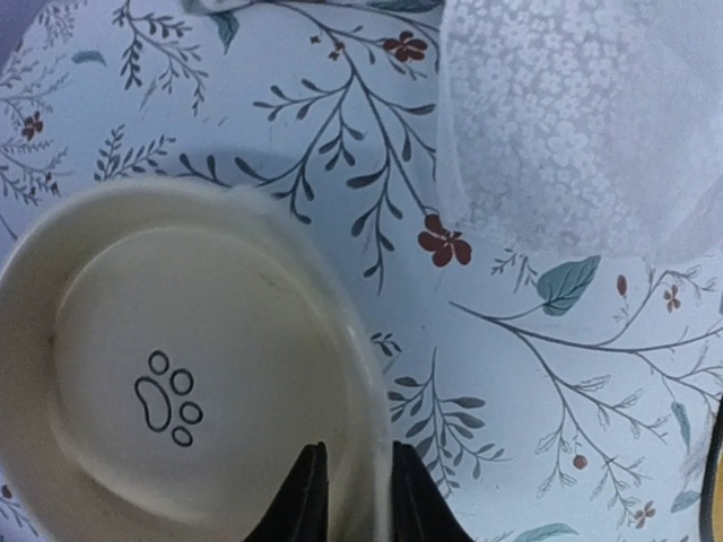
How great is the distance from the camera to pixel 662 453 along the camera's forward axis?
4.82 inches

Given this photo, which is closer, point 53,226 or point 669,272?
point 53,226

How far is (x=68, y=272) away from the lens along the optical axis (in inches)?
4.37

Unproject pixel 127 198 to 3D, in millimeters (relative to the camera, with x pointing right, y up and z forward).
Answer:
(-76, 22, 110)

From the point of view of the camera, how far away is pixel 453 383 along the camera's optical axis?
0.396 ft

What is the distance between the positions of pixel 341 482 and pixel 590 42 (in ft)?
0.516

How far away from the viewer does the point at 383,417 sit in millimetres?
117

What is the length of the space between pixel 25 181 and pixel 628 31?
8.85 inches

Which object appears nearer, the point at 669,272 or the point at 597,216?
the point at 597,216

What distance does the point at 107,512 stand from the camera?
0.342ft

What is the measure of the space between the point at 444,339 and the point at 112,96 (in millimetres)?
156

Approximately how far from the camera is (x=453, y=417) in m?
0.120

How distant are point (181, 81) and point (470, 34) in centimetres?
10.5

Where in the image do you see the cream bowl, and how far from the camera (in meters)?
[171,384], 0.111 meters

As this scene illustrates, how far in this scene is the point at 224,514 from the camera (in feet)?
0.354

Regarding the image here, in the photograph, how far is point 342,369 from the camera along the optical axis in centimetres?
11.5

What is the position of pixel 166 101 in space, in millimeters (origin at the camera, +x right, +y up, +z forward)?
(-72, 62, 124)
